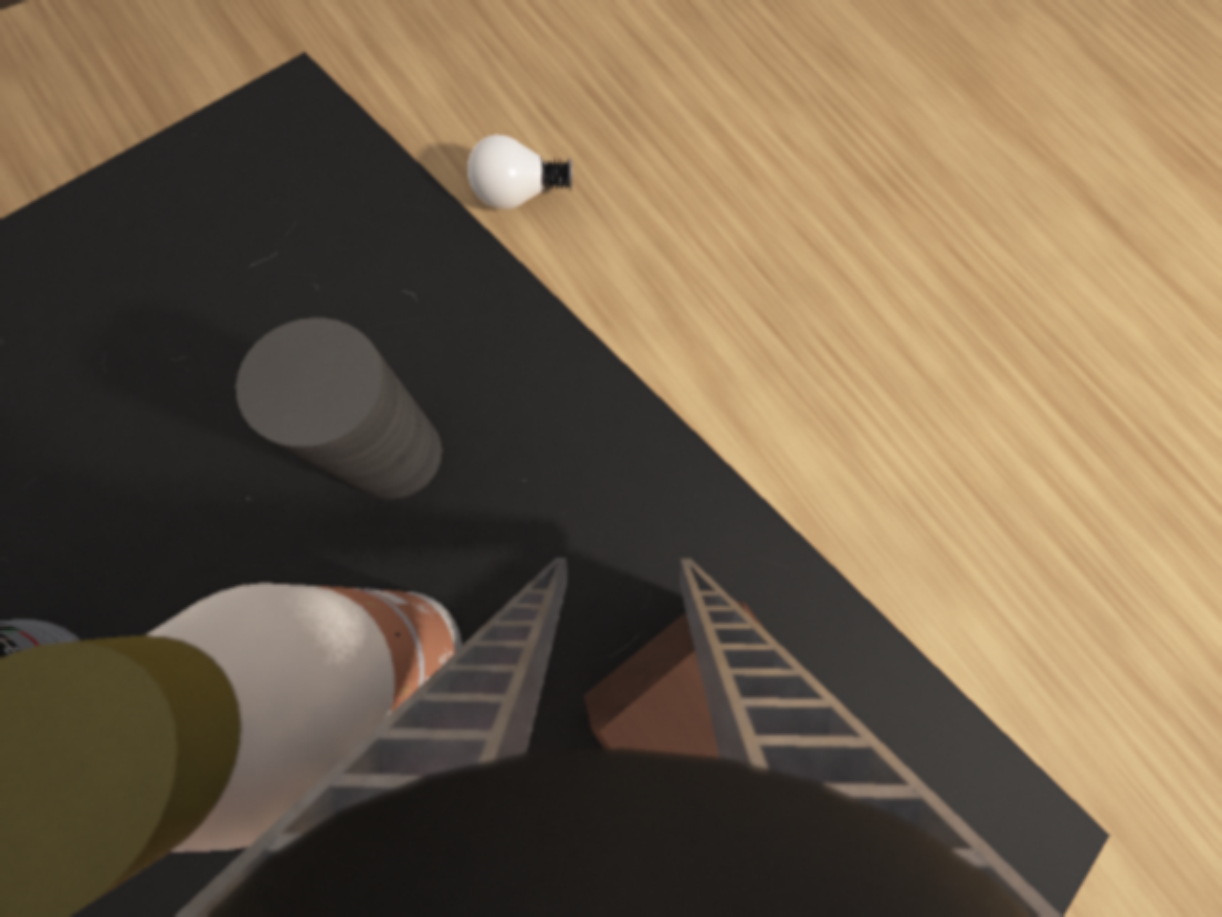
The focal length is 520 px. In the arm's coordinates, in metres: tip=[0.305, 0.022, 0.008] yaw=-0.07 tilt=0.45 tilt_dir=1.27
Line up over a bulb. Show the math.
Bulb: at (512, 172)
Spot straight below the gripper: (613, 575)
Gap right in the picture ≈ -0.048 m
Gap up in the picture ≈ 0.165 m
Picture right, in the arm's axes = (cos(yaw), sin(yaw)) = (cos(-0.07), sin(-0.07)) = (0.998, -0.070)
Picture up, in the arm's axes = (-sin(yaw), cos(yaw)) = (0.070, 0.998)
Move = gap right × picture right + gap up × picture up = -0.048 × (0.998, -0.070) + 0.165 × (0.070, 0.998) = (-0.036, 0.168) m
New position = tip + move = (0.305, 0.022) + (-0.036, 0.168) = (0.269, 0.190) m
Length of the move = √((-0.036)² + 0.168²) = 0.172 m
Lined up before the move (within 0.02 m)? 0.172 ≥ 0.02, so no
